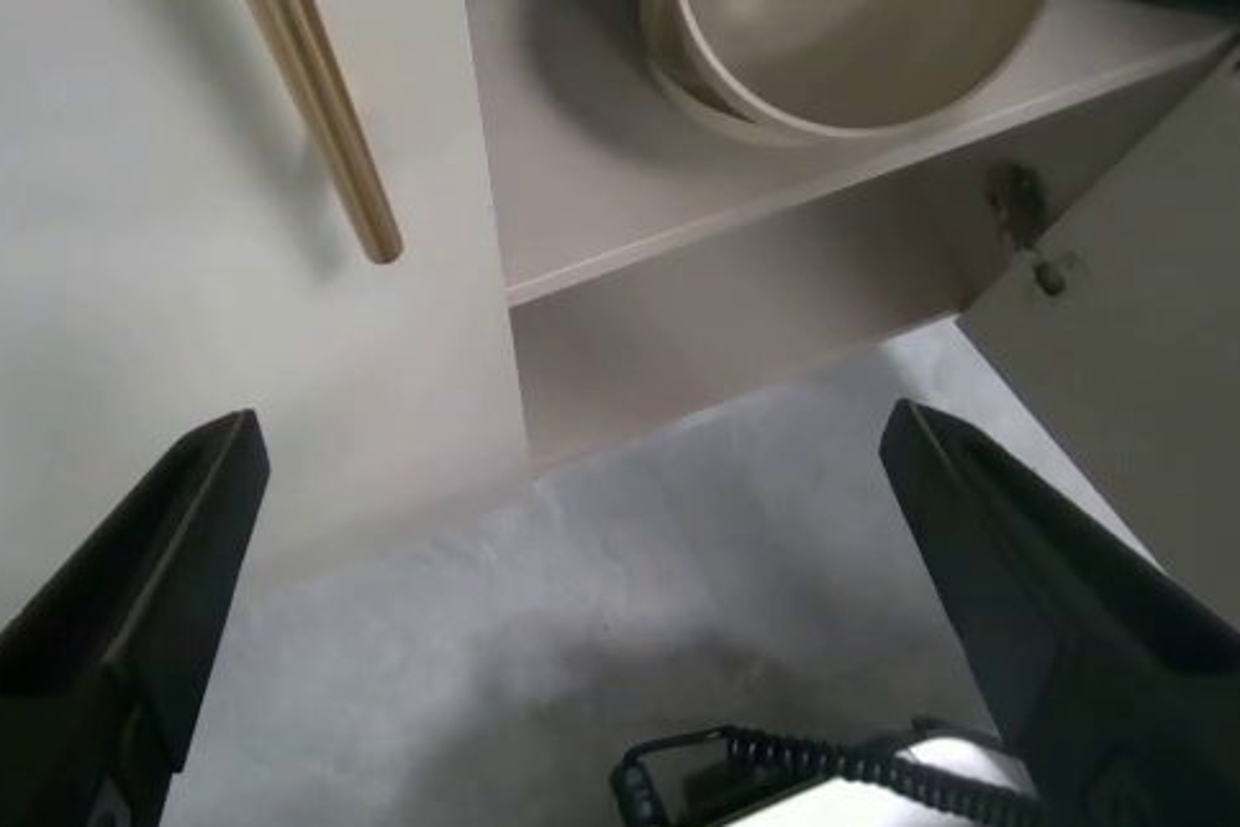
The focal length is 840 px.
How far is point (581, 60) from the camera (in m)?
0.436
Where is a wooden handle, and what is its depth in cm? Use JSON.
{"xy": [332, 129], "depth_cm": 18.8}
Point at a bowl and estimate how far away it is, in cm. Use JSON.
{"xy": [794, 73], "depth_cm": 41.2}
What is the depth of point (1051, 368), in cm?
63.0
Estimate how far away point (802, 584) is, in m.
0.761
